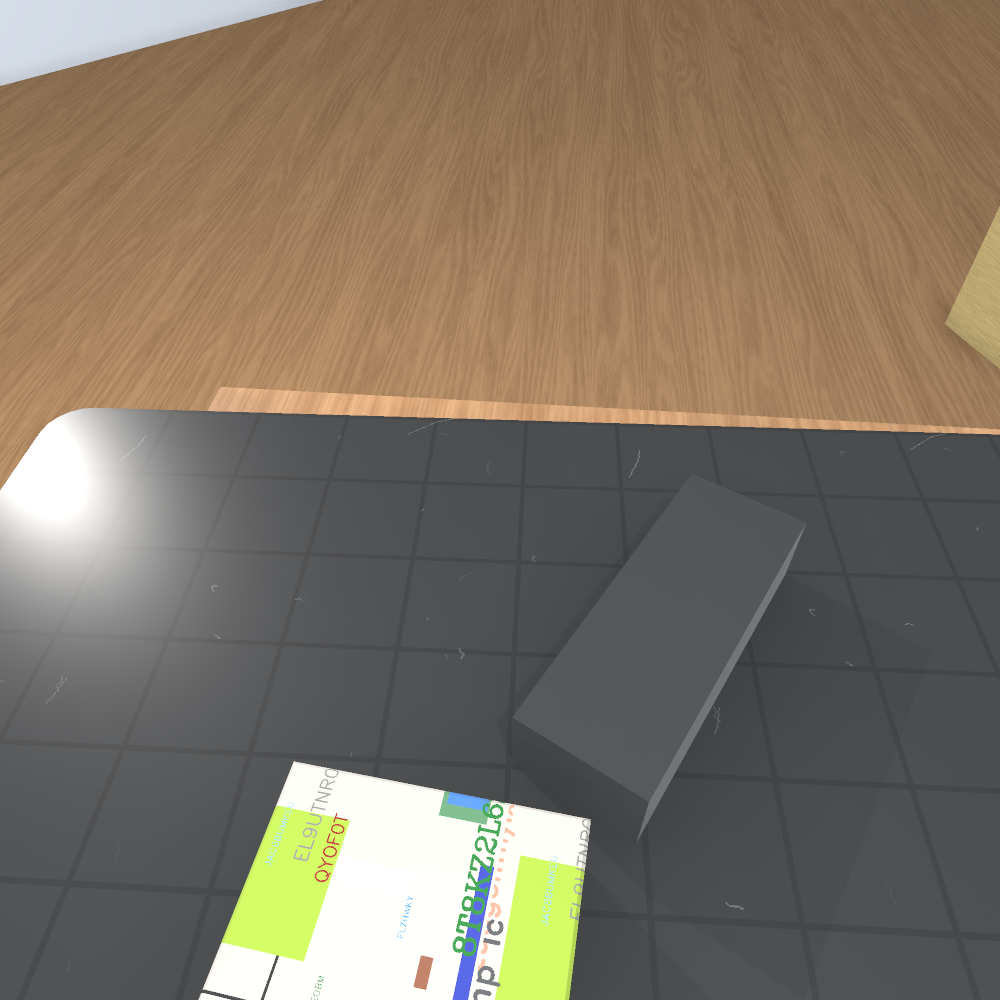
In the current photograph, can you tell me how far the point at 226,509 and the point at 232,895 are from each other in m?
0.13

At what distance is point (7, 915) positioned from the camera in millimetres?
188

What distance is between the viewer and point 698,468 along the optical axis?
290 millimetres

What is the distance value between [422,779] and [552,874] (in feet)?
0.18

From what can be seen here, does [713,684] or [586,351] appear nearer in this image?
[713,684]

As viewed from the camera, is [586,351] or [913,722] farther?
[586,351]

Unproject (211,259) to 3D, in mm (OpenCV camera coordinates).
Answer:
(-656, -547, 1796)

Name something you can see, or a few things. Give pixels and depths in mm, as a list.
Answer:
- block (654,654): 207 mm

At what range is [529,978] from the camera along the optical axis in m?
0.15

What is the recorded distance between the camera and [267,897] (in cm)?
16.3

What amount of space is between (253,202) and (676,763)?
2.07 meters

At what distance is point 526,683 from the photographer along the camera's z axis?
22.9 cm

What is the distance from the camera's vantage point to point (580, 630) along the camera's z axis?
21.2 cm

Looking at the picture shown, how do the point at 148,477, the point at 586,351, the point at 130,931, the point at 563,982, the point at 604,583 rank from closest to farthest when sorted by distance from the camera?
the point at 563,982 → the point at 130,931 → the point at 604,583 → the point at 148,477 → the point at 586,351

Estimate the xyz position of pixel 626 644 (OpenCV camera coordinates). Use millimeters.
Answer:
(33, 38, 209)

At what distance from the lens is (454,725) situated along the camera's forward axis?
0.723 feet

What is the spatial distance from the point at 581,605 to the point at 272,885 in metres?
0.12

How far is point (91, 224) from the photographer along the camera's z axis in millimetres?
1916
